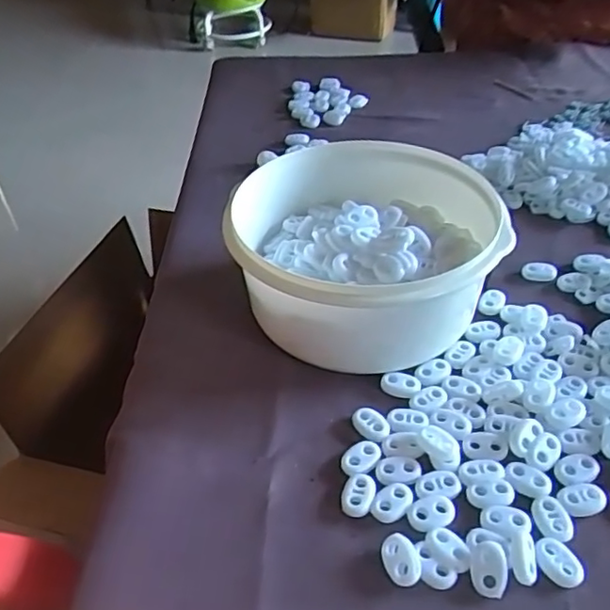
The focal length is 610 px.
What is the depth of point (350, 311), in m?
0.34
